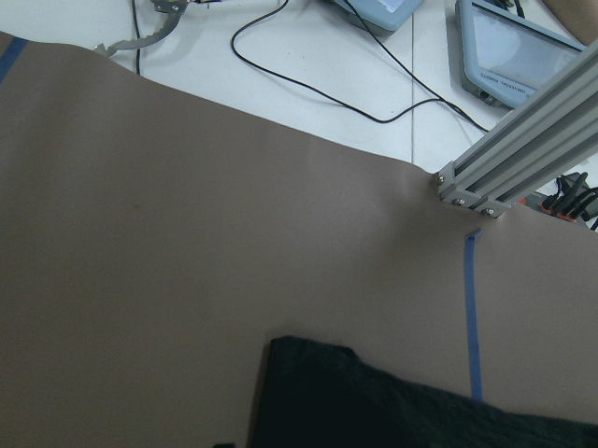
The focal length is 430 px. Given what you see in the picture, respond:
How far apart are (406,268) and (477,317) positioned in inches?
2.90

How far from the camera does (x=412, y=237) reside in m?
0.379

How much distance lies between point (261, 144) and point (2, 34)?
0.214 metres

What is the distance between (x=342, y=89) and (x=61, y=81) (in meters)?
0.356

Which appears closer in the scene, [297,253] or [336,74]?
[297,253]

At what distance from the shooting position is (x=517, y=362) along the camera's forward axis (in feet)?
1.180

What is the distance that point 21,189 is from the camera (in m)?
0.287

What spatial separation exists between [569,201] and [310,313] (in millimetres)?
427

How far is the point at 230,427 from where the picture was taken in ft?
0.881

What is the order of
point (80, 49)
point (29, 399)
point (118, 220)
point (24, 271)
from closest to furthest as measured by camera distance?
point (29, 399), point (24, 271), point (118, 220), point (80, 49)

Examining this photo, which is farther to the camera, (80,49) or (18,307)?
(80,49)

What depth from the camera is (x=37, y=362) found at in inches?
9.81

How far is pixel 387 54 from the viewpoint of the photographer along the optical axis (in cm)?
64.6

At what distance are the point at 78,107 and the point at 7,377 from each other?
0.193m

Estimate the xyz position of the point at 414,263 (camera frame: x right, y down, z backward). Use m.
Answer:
(0.097, 0.031, -0.368)

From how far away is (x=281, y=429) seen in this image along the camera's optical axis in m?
0.275

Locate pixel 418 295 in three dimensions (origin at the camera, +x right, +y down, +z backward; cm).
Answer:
(9.7, 5.6, -35.6)

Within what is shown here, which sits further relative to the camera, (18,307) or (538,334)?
(538,334)

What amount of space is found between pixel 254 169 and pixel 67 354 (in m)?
0.186

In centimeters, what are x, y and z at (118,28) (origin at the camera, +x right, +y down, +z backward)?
(-20.9, -22.9, -50.1)

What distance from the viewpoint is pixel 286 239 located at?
33.7cm

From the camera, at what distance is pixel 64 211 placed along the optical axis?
290 mm

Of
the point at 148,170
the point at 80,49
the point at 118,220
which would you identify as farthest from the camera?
the point at 80,49
